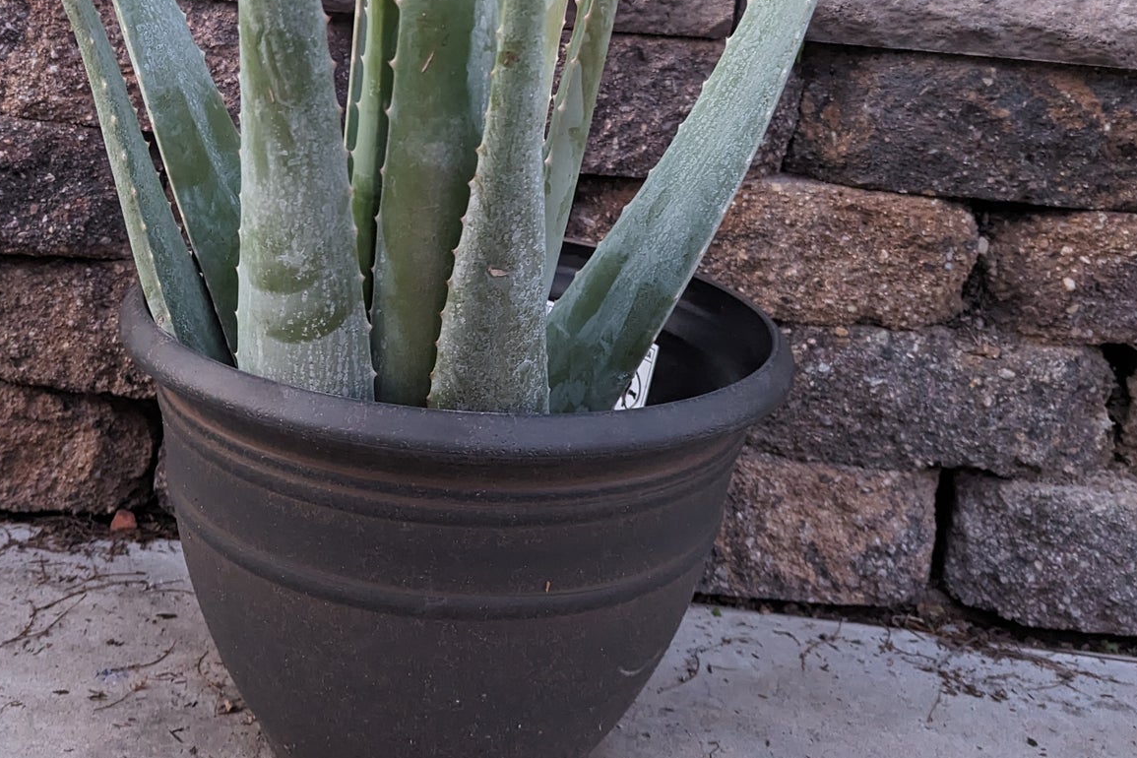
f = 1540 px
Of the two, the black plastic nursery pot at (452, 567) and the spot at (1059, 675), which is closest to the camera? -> black plastic nursery pot at (452, 567)
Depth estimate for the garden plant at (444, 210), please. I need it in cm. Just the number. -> 79.7
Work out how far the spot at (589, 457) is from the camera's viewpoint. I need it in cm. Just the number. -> 76.0
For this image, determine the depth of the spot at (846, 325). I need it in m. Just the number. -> 1.218
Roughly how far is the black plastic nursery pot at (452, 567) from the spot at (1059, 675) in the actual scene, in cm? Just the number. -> 64.3
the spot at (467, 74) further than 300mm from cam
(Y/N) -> Y.
